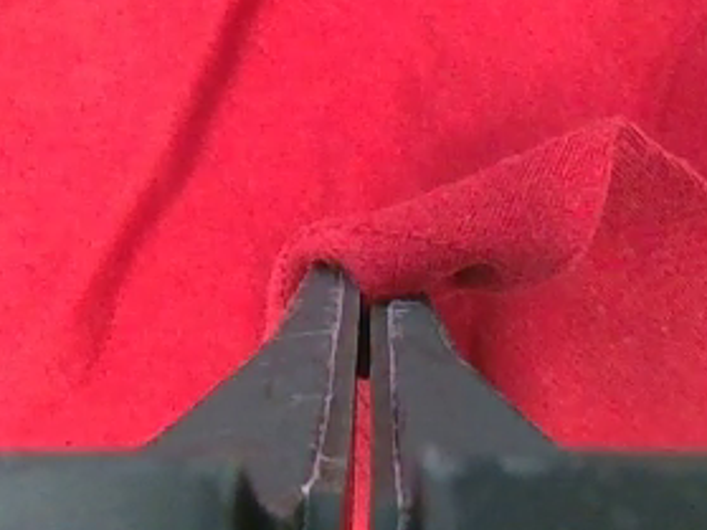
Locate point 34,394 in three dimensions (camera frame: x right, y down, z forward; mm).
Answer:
(-102, 41, 326)

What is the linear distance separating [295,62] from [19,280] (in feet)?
0.382

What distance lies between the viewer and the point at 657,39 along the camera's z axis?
27.2 cm

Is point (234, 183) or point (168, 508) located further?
point (234, 183)

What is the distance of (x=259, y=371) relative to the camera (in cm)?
10.1

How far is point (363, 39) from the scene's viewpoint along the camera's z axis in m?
0.295

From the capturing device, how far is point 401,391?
0.312 ft

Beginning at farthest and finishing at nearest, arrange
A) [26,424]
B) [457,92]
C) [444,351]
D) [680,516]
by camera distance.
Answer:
[26,424] → [457,92] → [444,351] → [680,516]

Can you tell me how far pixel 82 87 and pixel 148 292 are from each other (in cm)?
7.1

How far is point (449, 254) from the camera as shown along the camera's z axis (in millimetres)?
137

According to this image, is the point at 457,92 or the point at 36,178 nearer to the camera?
the point at 457,92

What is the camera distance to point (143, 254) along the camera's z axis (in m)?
0.316

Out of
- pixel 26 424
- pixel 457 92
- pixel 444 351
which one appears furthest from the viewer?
pixel 26 424

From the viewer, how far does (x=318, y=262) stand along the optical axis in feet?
0.458

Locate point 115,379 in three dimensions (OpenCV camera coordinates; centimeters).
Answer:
(-7.5, 3.5, 31.9)

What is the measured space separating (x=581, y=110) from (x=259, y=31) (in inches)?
4.01

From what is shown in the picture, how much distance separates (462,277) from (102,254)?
0.648 feet

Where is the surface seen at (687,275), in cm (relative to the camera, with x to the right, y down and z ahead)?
(6.7, 0.2, 19.6)

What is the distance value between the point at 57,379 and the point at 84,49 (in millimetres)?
106

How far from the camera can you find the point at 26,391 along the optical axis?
32.7cm

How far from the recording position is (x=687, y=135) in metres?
0.268

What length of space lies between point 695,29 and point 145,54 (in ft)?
0.550

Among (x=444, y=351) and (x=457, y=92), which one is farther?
(x=457, y=92)
